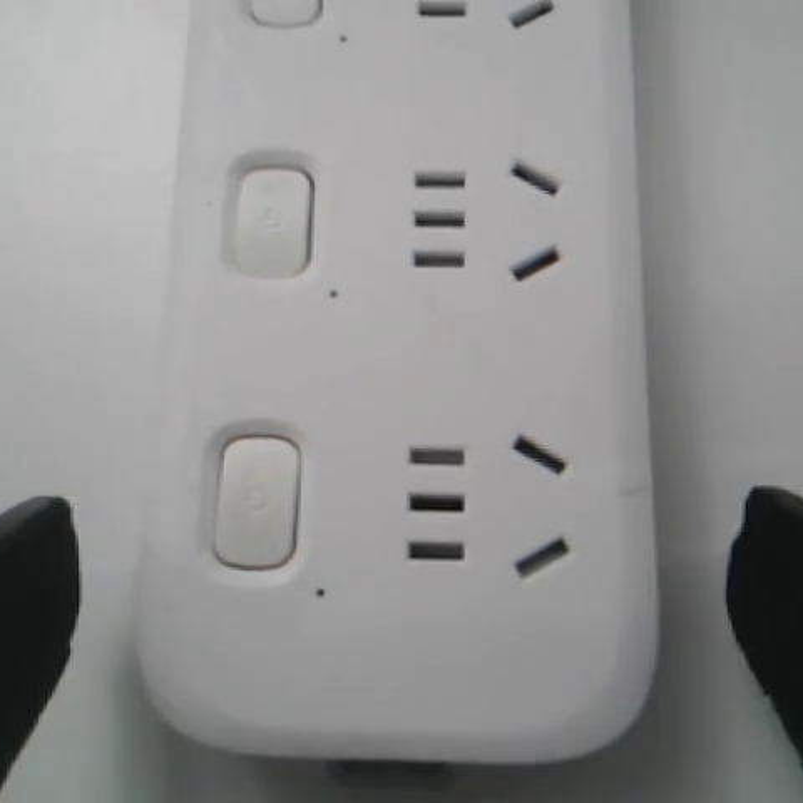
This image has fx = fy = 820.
Question: Where do I need to move, side to side and up and down, to be pointing at the power strip at 398,561?
Answer: Left by 2 millimetres, up by 14 millimetres

Question: distance camera the power strip at 398,561
Answer: 100 millimetres

